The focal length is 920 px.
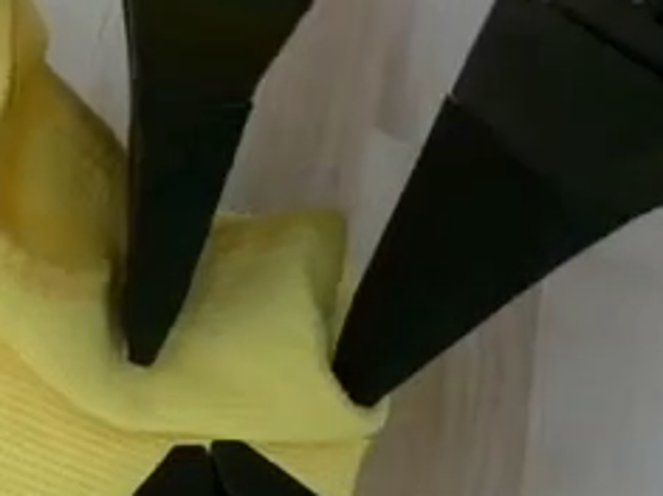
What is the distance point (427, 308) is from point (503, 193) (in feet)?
0.072

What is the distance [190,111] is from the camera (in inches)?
4.82

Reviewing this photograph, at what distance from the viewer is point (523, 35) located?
154 mm

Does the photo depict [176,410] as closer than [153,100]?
No

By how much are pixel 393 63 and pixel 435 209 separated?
3.24 inches

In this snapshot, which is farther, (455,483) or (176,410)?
(455,483)

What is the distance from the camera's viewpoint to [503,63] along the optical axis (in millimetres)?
155

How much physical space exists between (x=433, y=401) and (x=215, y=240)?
61mm

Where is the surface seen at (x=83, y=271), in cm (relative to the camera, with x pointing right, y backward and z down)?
(-4.2, -15.3, 0.4)

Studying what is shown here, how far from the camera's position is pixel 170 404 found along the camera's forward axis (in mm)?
162

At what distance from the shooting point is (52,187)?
6.05 inches

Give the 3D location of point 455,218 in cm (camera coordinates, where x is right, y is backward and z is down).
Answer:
(1.9, -15.5, -0.4)

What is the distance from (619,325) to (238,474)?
0.146 meters

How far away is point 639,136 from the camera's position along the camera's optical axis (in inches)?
5.36

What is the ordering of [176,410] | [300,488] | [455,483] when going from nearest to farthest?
1. [300,488]
2. [176,410]
3. [455,483]

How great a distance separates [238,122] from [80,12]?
9.9cm

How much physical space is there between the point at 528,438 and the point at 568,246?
67 millimetres

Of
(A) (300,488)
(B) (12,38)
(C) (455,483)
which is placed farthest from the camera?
(C) (455,483)

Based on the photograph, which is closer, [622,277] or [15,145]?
[15,145]

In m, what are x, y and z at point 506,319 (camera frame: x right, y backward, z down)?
(0.036, -0.211, 0.016)

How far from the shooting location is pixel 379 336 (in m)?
0.162

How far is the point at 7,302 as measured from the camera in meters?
0.147

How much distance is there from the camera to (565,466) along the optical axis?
20.0 centimetres
